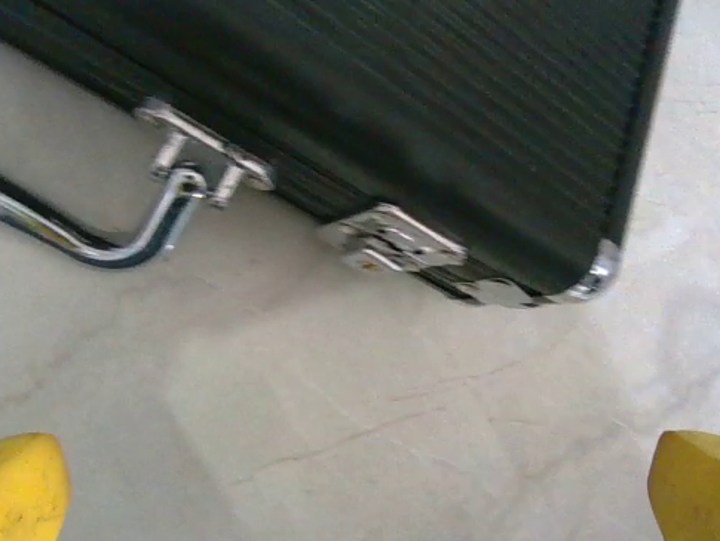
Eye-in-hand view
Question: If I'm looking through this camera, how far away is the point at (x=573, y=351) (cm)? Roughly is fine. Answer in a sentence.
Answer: It's roughly 23 cm from the lens.

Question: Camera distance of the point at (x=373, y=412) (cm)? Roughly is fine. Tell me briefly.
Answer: Looks like 18 cm.

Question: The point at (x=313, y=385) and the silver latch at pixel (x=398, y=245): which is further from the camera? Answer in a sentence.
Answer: The point at (x=313, y=385) is more distant.

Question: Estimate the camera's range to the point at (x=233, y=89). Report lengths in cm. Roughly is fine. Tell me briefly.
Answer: Roughly 11 cm from the viewpoint.

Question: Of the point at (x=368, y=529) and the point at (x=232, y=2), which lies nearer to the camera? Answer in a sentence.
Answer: It looks like the point at (x=232, y=2) is nearer.

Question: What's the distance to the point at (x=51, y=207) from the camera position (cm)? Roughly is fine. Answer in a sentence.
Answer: It's roughly 14 cm from the lens.

